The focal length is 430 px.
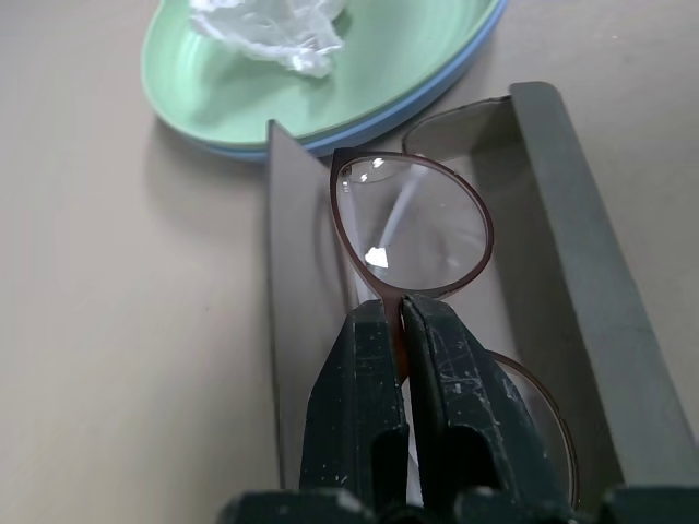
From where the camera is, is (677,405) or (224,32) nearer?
(677,405)

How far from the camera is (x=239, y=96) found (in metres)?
0.230

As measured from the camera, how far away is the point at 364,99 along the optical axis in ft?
0.652

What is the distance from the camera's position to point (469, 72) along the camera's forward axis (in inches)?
7.50

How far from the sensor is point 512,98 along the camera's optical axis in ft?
0.463

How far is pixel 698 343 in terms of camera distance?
0.398 ft

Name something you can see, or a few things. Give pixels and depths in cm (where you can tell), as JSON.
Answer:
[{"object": "pale green plate", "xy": [360, 76], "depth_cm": 20.6}, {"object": "dark-framed glasses", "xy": [415, 224]}, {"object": "light blue plate", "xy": [464, 56], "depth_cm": 17.3}, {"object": "crumpled white tissue", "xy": [274, 26], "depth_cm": 21.7}]

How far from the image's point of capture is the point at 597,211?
0.120m

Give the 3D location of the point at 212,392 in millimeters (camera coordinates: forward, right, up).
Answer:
(175, -56, -52)

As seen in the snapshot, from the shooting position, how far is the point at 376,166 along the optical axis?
13.5 centimetres

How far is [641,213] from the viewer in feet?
0.460

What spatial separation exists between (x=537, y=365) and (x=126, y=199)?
0.227 metres

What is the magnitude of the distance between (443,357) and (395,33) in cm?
18.8

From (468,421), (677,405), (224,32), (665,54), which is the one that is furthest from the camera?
(224,32)

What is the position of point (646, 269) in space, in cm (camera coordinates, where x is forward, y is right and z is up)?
(13.3, 9.3, -0.2)

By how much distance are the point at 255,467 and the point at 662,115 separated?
19.5cm

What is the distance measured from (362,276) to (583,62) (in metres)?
0.135

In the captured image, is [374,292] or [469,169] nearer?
[374,292]
